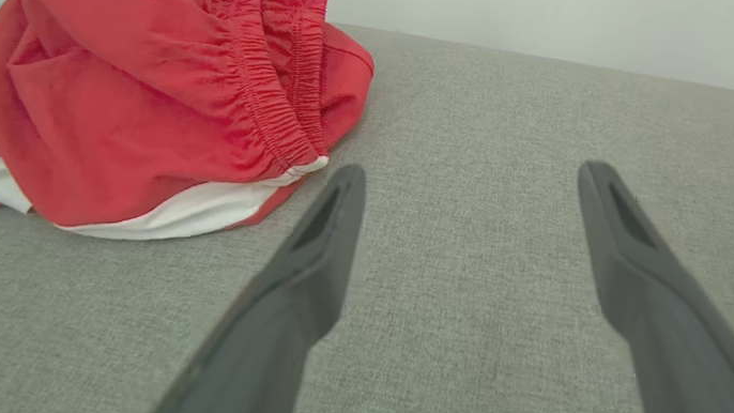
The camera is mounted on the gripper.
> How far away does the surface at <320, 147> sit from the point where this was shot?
about 0.298 meters
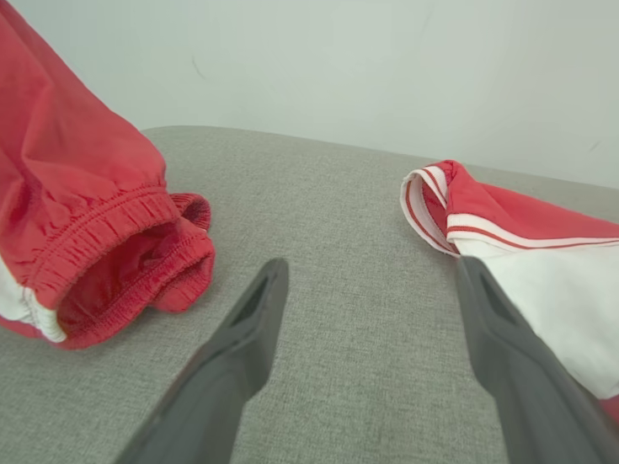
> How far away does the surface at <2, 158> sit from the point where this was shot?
about 0.202 meters
